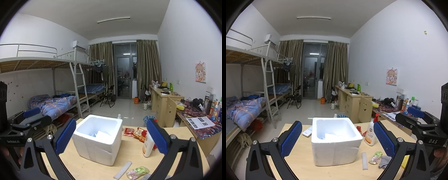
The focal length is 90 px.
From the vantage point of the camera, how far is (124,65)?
371.3cm

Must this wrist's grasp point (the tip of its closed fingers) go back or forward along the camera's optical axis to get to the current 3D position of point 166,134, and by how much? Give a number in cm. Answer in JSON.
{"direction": "back", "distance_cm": 6.2}

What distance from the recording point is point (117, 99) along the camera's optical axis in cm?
386.0

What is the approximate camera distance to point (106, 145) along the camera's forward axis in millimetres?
238

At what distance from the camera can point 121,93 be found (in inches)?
158.65

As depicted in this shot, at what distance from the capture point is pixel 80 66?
6.610 ft

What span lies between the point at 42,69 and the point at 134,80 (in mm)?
3538

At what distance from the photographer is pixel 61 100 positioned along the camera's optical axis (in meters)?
1.442

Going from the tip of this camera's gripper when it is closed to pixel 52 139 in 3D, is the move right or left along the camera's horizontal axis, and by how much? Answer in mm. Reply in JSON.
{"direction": "left", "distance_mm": 58}

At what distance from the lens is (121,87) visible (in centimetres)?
395.8

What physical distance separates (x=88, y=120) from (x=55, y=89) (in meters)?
2.532

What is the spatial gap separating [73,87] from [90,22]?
8.645ft

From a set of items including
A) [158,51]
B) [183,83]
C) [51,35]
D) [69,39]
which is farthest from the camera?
[158,51]

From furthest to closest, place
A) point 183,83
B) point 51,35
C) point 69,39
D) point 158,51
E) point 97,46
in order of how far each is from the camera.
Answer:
point 97,46, point 158,51, point 69,39, point 51,35, point 183,83

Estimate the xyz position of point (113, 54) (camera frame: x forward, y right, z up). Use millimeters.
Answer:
(3680, 127, 1899)

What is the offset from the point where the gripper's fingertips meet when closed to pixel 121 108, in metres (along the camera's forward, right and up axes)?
(2.711, 0.329, -0.452)

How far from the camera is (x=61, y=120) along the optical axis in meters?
1.615

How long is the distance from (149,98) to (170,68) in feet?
4.210

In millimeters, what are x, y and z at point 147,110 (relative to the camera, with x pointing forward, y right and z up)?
(2544, 1163, -534)

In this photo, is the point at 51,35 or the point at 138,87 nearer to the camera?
the point at 51,35

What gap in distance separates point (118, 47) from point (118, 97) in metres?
2.416

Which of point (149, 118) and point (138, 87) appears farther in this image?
point (138, 87)

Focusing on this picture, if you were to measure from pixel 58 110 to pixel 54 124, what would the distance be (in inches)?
19.87

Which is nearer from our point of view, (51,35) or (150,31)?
(51,35)

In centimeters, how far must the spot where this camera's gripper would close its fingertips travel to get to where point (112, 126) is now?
28.9

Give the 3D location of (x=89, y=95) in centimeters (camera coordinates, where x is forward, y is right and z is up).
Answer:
(295.0, -75.2, -3.1)

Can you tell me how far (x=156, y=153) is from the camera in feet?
1.002
